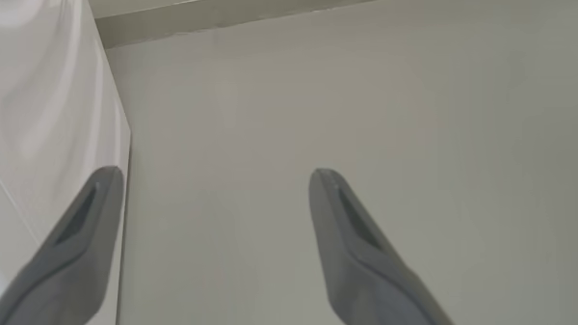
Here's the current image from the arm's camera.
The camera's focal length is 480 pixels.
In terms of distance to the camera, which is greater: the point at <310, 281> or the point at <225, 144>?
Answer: The point at <225, 144>, I'd say.
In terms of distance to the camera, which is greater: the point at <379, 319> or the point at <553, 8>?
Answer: The point at <553, 8>, I'd say.
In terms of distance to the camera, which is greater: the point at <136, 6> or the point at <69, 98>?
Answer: The point at <136, 6>, I'd say.
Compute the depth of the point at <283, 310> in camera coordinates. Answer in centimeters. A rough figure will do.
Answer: The camera is 54cm from the point at <283, 310>.
